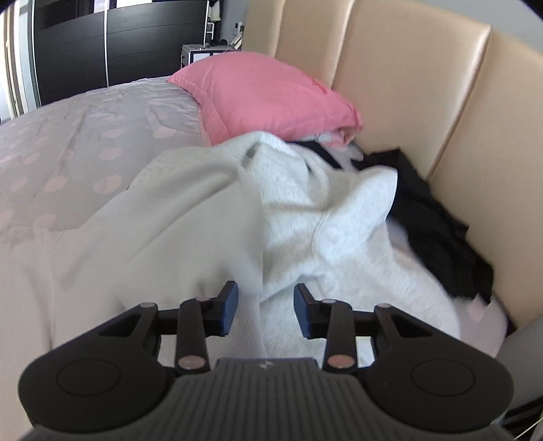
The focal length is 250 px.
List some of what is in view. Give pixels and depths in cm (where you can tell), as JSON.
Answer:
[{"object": "white sweatshirt", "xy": [190, 217]}, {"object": "dark garment", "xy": [438, 230], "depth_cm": 46.4}, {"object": "cream headboard", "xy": [407, 84], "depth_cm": 54.8}, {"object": "pink pillow", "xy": [268, 95], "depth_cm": 65.3}]

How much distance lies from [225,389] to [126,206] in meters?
0.276

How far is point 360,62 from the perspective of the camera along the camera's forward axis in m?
0.663

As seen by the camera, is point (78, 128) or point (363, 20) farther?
point (78, 128)

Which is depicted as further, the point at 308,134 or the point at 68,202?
the point at 308,134

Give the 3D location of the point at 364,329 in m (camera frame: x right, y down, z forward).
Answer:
(0.036, 0.038, 0.085)

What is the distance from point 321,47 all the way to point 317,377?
3.429ft

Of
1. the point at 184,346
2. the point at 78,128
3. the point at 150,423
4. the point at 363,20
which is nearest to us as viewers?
the point at 150,423

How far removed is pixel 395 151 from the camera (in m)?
0.605

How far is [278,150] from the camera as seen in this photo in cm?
34.7

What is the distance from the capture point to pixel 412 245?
18.85 inches

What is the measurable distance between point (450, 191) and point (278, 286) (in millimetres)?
591

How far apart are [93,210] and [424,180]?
32.28 inches

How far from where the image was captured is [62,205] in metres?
0.426

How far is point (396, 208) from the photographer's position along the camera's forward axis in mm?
512

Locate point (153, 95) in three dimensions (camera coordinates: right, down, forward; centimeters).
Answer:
(-50.2, -58.0, 92.3)

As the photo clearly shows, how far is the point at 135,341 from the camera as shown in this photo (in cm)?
6.1

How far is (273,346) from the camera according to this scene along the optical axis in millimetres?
195
